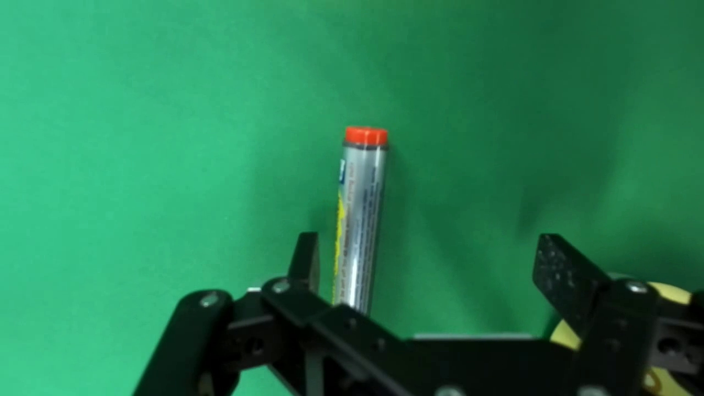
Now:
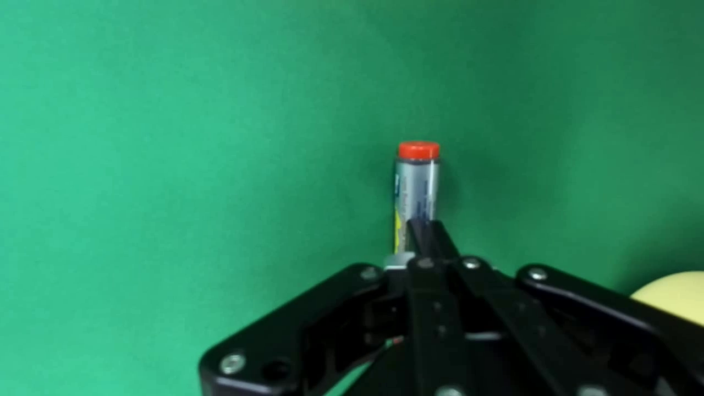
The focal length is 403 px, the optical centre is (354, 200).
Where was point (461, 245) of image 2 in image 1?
[411, 239]
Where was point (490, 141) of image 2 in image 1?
[443, 129]
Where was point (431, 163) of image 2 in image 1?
[378, 148]
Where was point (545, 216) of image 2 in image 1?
[501, 213]
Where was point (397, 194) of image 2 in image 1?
[342, 181]
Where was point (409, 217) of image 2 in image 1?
[353, 206]
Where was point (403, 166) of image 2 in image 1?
[350, 151]
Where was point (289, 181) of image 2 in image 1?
[229, 162]
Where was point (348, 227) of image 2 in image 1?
[291, 214]
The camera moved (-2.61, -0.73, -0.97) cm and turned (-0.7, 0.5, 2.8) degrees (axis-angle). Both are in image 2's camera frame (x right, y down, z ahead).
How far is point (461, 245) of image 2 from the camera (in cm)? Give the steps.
Match in image 1: (411, 239)
Lens distortion: small
Corrected for the turn = (411, 239) rotated by (0.7, -0.5, -2.8) degrees = (409, 231)
Shift in x = 409 - 461 = -52 px
Pixels from centre = 409 - 354 = 55 px
Depth = (focal length * move right - pixels from centre * move ahead) / shift = (403 * (-2.61) - 55 * (-0.97)) / (-52) = (-1051.83 - (-53.35)) / (-52) = -998.48 / (-52) = 19.2 cm
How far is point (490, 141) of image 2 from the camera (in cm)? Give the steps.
Match in image 1: (443, 129)
Lens distortion: small
Corrected for the turn = (443, 129) rotated by (0.7, -0.5, -2.8) degrees = (436, 120)
Shift in x = 436 - 490 = -54 px
Pixels from centre = 436 - 354 = 82 px
Depth = (focal length * move right - pixels from centre * move ahead) / shift = (403 * (-2.61) - 82 * (-0.97)) / (-54) = (-1051.83 - (-79.54)) / (-54) = -972.29 / (-54) = 18.0 cm
